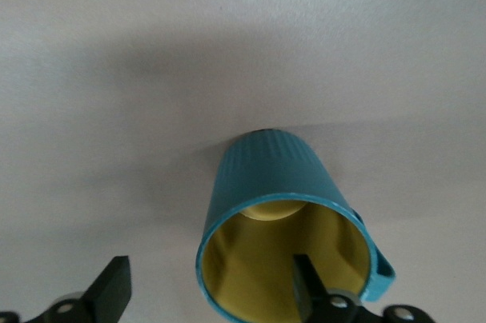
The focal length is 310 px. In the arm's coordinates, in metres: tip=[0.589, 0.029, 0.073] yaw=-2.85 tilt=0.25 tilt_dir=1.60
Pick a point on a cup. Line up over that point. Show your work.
Cup: pixel (212, 265)
Where the gripper would land: (211, 263)
Error right in the picture ~ 0.000 m
Error up in the picture ~ -0.003 m
Picture right, in the arm's axes = (cos(yaw), sin(yaw)) = (cos(-2.85), sin(-2.85)) = (-0.958, -0.287)
Picture up, in the arm's axes = (-sin(yaw), cos(yaw)) = (0.287, -0.958)
Move = error right * picture right + error up * picture up = 0.000 * (-0.958, -0.287) + (-0.003) * (0.287, -0.958) = (-0.001, 0.003) m
New position = tip + move = (0.589, 0.029) + (-0.001, 0.003) = (0.588, 0.032) m
Length of the move = sqrt((-0.001)**2 + 0.003**2) = 0.003 m
Already lined up (within 0.02 m)? 0.003 < 0.02, so yes
